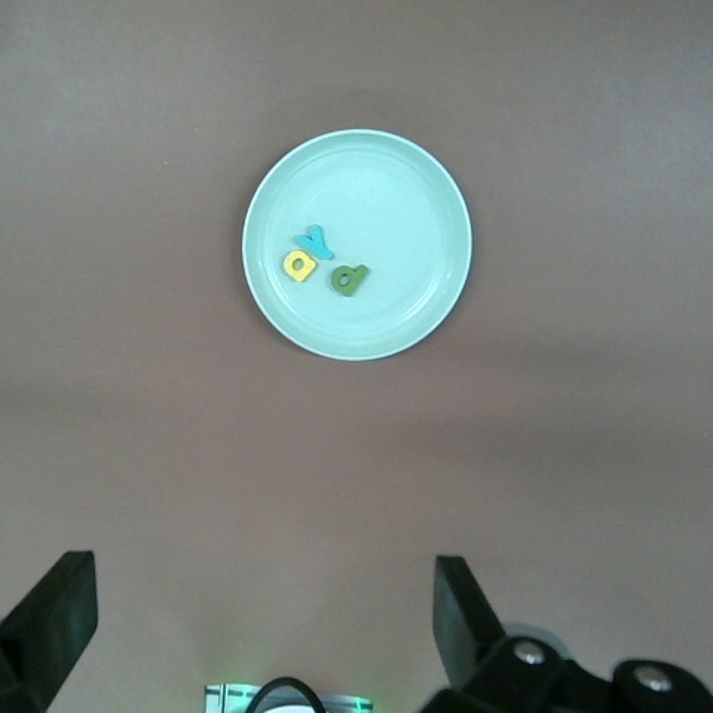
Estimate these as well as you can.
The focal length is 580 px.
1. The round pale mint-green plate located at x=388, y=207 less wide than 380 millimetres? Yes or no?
yes
